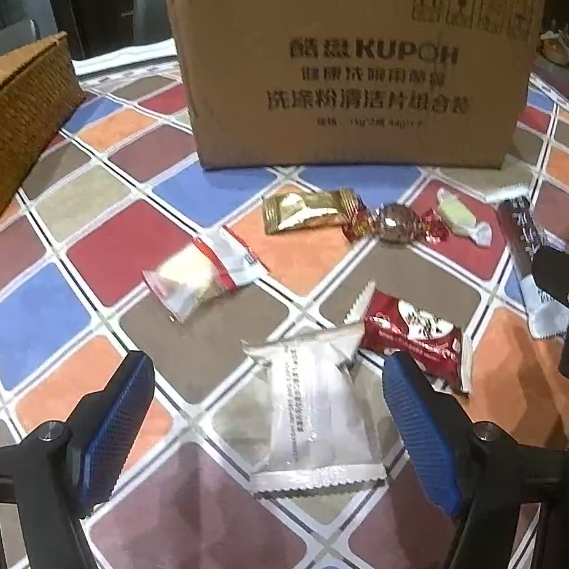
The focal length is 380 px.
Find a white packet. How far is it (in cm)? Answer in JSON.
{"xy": [321, 445], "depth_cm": 12.2}
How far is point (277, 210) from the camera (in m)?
0.225
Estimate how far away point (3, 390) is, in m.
0.159
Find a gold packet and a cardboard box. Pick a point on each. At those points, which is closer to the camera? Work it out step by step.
Gold packet: at (284, 210), depth ≈ 22.3 cm
Cardboard box: at (311, 52), depth ≈ 19.3 cm
Compare the depths: 19.3 < 22.3
Closer to the camera: cardboard box
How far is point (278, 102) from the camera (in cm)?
22.0
